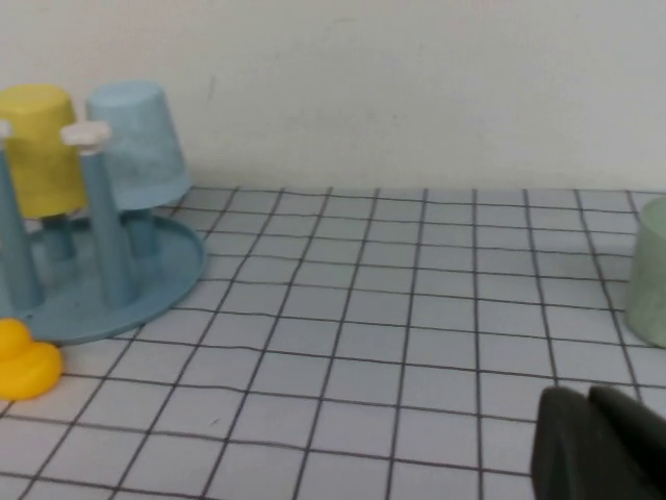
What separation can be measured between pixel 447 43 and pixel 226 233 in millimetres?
232

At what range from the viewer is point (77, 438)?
0.337m

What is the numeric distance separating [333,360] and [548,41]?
307 mm

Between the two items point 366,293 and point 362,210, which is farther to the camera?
point 362,210

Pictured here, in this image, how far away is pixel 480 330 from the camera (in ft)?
1.331

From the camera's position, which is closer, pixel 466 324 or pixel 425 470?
pixel 425 470

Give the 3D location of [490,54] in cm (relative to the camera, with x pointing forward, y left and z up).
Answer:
(50.2, -13.1, 16.2)

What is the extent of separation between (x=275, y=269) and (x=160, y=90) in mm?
147

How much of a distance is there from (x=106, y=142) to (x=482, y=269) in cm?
27.5

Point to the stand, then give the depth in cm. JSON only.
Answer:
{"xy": [155, 286], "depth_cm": 44.1}

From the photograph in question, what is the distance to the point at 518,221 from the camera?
52.0 cm

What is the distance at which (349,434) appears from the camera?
0.336 metres

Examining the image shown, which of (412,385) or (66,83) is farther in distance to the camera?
(66,83)

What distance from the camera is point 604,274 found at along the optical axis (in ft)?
1.494

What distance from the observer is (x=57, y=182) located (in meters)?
0.414

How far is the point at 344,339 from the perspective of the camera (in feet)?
1.313

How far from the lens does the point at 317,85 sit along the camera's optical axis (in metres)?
0.523

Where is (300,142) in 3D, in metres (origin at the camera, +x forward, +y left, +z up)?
(0.553, 0.022, 0.102)
